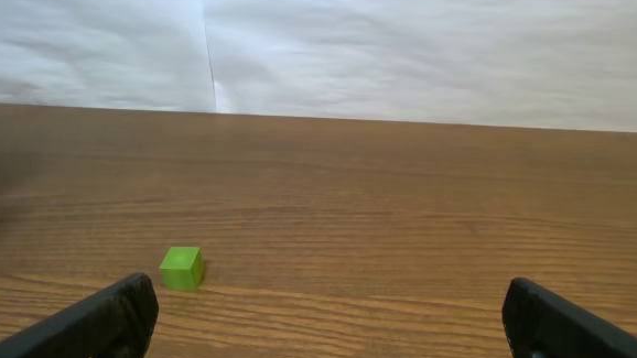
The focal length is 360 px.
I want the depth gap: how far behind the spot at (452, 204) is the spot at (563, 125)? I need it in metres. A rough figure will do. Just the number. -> 0.19
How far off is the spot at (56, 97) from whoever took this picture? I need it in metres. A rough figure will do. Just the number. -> 0.67
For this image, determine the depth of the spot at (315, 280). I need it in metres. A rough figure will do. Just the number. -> 0.32
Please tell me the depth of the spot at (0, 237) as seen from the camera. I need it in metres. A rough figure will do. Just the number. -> 0.37
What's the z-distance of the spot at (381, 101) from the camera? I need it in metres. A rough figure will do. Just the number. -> 0.63
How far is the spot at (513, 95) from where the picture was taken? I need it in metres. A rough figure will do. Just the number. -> 0.60
